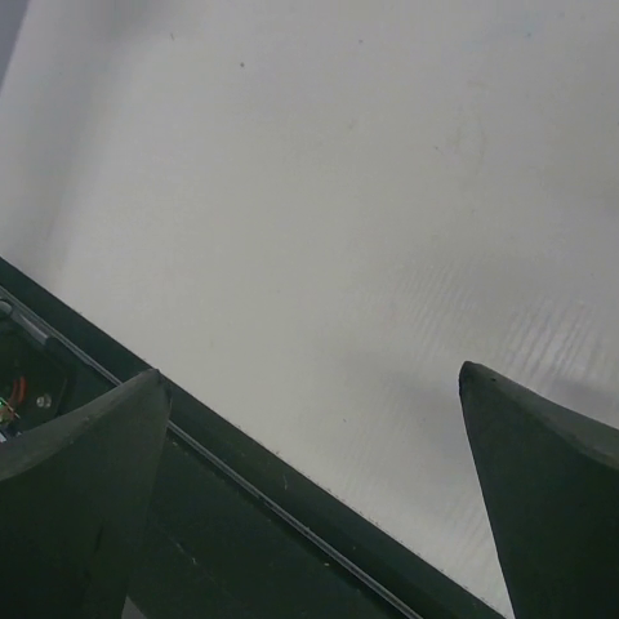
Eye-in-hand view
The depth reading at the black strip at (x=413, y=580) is 283 mm.
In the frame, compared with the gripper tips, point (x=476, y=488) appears lower.
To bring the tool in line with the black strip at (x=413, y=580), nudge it right.
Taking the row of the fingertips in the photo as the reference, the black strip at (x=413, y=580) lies below it.
